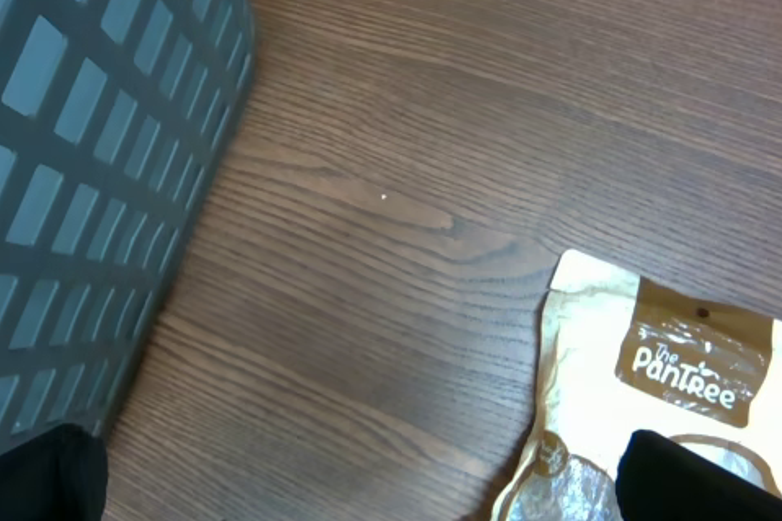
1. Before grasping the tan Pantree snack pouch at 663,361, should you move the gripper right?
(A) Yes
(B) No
A
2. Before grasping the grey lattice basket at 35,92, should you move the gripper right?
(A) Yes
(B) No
B
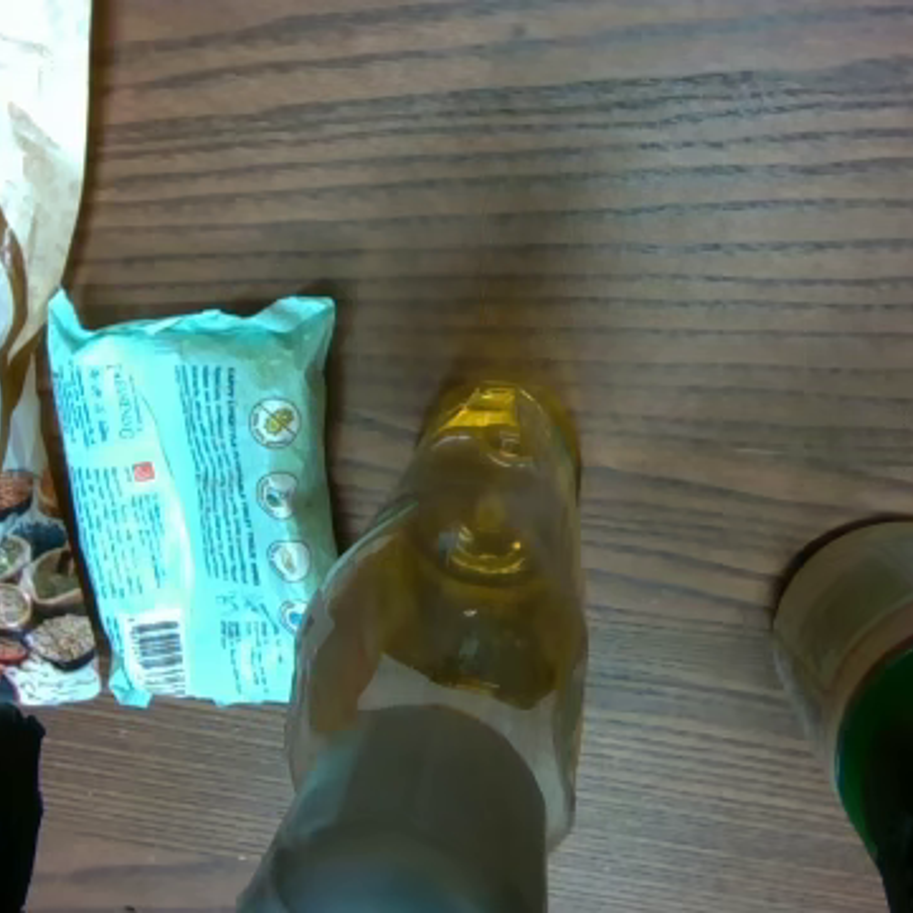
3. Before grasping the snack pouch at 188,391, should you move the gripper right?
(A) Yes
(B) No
B
